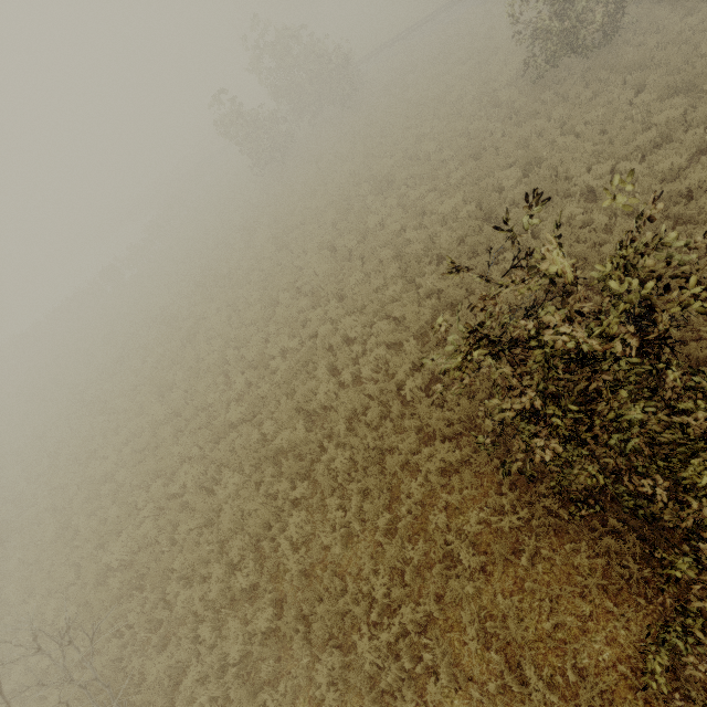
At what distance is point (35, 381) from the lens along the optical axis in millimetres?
24859

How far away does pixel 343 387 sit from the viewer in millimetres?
10250

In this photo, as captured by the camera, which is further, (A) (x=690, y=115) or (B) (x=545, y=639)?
(A) (x=690, y=115)

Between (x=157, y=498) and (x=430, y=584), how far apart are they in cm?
877

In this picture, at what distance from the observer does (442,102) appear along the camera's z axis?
60.7 ft

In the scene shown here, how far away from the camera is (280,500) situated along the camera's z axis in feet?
27.6

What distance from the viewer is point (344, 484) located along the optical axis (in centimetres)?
785

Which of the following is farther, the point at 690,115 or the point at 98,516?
the point at 98,516

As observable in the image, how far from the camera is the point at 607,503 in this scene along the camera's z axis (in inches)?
226

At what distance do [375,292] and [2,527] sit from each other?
17.5 meters

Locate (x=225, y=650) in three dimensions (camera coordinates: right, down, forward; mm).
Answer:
(-2494, 5798, 6910)

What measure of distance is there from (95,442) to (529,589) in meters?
16.4

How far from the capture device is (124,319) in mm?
23625

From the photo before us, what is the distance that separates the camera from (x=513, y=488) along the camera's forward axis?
257 inches

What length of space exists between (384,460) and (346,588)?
256cm

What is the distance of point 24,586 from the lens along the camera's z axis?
38.0ft

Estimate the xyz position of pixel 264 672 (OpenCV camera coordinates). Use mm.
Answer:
(-1671, 5987, 6641)

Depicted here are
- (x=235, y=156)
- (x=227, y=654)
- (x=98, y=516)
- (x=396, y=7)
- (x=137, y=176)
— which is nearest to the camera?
(x=227, y=654)

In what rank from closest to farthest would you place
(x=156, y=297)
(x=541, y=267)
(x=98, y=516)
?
(x=541, y=267), (x=98, y=516), (x=156, y=297)

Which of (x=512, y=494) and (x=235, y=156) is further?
(x=235, y=156)
